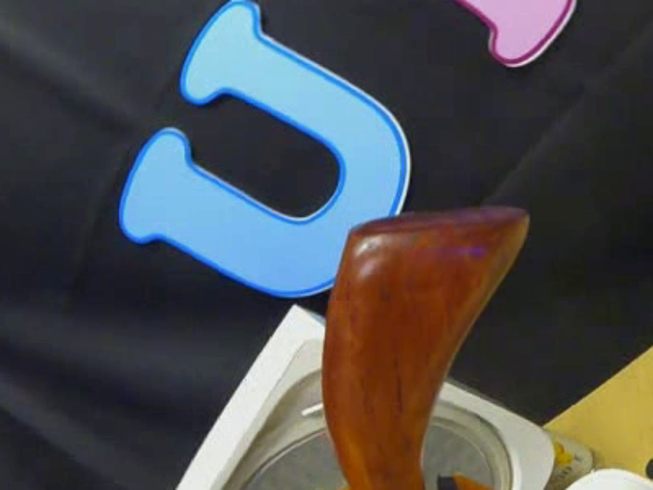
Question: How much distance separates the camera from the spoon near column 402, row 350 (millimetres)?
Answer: approx. 89 mm

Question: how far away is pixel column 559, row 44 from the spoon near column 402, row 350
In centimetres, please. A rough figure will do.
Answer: approx. 50 cm

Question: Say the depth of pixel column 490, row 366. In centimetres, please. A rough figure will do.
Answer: approx. 60 cm

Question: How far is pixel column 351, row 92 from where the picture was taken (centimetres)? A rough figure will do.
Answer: approx. 52 cm

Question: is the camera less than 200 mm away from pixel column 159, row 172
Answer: no

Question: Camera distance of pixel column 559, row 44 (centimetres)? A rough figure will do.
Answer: approx. 46 cm

